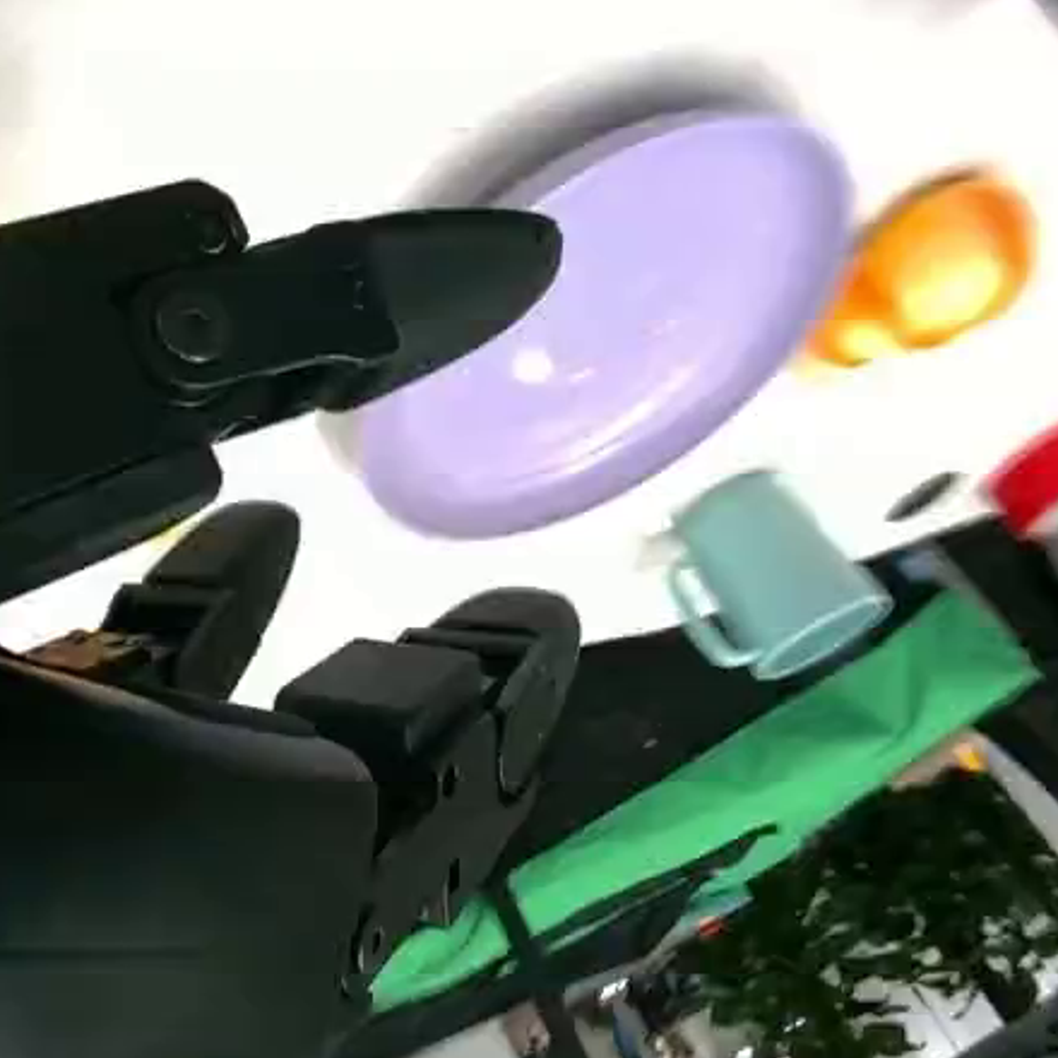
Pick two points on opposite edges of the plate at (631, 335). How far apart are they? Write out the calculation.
True size ≈ 18.5 cm
Edges: (457, 537), (773, 116)
Apparent size = √((773 − 457)² + (537 − 116)²) = 526 px
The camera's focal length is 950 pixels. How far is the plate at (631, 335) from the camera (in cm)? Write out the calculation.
Depth = focal length × true size ÷ apparent size = 950 × 18.5 ÷ 526 = 33.4 cm
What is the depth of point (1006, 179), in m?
0.393
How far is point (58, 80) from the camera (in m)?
0.207
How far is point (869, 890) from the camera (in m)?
3.924
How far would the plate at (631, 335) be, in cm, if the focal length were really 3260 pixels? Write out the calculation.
Depth = focal length × true size ÷ apparent size = 3260 × 18.5 ÷ 526 = 114.7 cm
